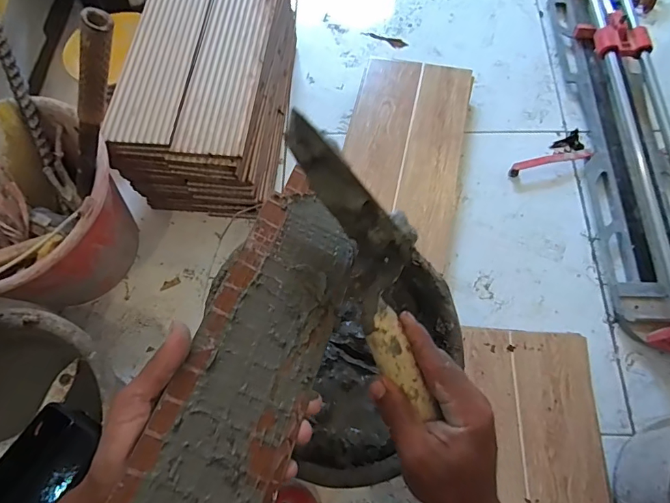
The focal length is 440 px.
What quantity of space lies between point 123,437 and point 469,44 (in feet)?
2.942

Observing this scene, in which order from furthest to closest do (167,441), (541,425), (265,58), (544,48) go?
(544,48) > (265,58) > (541,425) > (167,441)

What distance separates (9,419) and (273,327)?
0.449 meters

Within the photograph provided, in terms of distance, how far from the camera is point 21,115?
59.3 cm

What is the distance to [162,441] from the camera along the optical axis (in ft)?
0.959

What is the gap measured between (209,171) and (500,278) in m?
0.463

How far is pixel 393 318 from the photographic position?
348 millimetres

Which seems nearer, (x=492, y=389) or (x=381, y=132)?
(x=492, y=389)

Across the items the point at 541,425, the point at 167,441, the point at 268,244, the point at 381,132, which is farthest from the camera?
the point at 381,132

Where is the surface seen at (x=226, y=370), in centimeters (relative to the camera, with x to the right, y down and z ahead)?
(-8.1, 8.8, 33.0)

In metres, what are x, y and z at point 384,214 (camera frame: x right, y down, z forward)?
(0.035, -0.026, 0.315)

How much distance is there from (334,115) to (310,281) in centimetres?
51.5

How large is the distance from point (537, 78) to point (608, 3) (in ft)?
0.593

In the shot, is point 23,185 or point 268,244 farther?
point 23,185

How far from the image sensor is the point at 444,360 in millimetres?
345

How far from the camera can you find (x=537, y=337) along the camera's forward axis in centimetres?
62.3

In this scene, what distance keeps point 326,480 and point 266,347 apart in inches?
6.41

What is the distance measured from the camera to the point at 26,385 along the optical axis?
0.584m

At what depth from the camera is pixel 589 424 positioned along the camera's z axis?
0.574 metres

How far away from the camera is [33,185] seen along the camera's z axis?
623 mm

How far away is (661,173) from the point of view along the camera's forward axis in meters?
0.727

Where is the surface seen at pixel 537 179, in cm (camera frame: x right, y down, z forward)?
(34.1, -12.1, 74.8)

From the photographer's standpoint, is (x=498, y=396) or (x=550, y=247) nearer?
(x=498, y=396)
